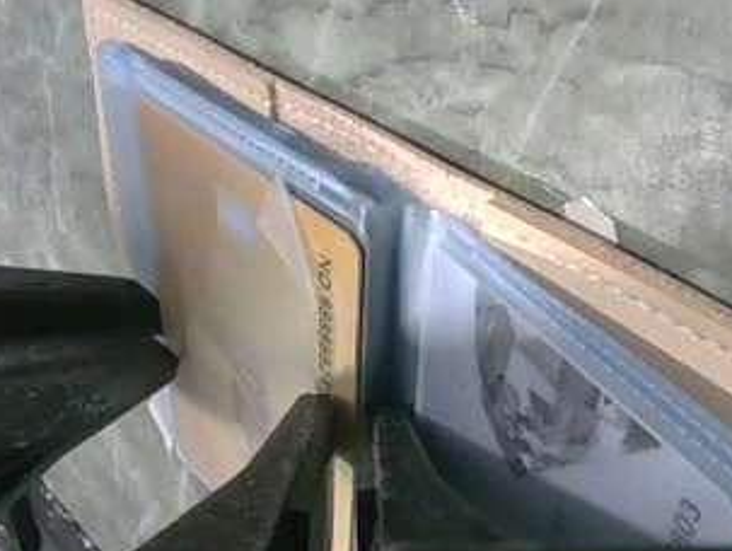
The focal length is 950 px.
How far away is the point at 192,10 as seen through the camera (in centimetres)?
15.8

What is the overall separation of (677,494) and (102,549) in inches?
11.25

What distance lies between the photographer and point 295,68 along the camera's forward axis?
141 millimetres

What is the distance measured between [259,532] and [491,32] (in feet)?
0.198

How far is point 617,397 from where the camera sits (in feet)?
0.336

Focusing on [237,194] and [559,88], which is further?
[237,194]

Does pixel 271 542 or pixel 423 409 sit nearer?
pixel 271 542

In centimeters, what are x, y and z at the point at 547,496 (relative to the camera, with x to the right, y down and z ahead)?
(2.3, 2.8, 11.7)

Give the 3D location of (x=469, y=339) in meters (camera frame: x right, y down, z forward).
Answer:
(0.013, 0.008, 0.122)

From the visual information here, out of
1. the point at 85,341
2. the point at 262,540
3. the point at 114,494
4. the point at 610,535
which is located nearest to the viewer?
the point at 262,540

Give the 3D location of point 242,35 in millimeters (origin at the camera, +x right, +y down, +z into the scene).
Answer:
(-19, -37, 148)

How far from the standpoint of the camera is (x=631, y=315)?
0.102 m

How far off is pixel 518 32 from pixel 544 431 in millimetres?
47

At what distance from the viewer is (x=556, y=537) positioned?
11.8 centimetres

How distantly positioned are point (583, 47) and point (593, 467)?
0.047 m

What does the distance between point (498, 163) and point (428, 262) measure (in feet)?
0.056

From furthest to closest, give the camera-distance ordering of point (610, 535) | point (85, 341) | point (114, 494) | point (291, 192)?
point (114, 494) → point (85, 341) → point (291, 192) → point (610, 535)

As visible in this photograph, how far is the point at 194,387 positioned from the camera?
0.190 metres

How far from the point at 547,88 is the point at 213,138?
2.31 inches

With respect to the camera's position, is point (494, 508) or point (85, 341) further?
point (85, 341)

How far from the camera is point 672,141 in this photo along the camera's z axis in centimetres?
9.5

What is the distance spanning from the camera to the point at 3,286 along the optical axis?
170 millimetres

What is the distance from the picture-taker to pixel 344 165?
132mm
